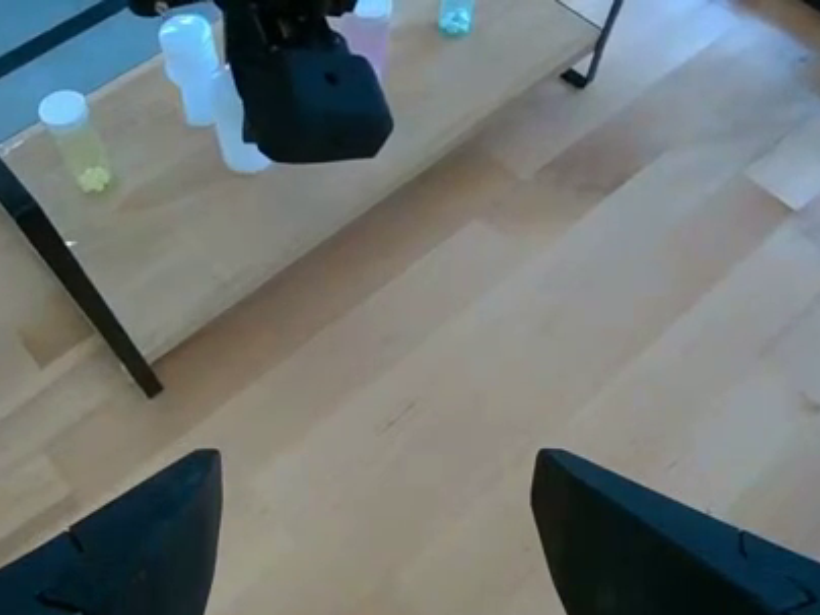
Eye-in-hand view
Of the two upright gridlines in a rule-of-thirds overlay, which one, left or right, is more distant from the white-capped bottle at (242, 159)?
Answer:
Right
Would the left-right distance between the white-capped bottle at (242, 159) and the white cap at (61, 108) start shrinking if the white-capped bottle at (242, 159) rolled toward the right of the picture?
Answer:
No
